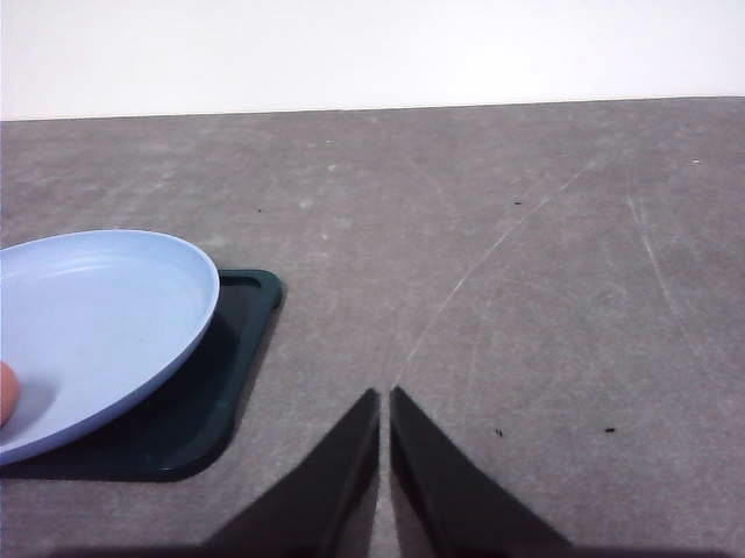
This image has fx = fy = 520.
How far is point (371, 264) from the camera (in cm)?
38.2
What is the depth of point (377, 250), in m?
0.399
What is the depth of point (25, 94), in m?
0.679
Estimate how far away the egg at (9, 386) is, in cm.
25.0
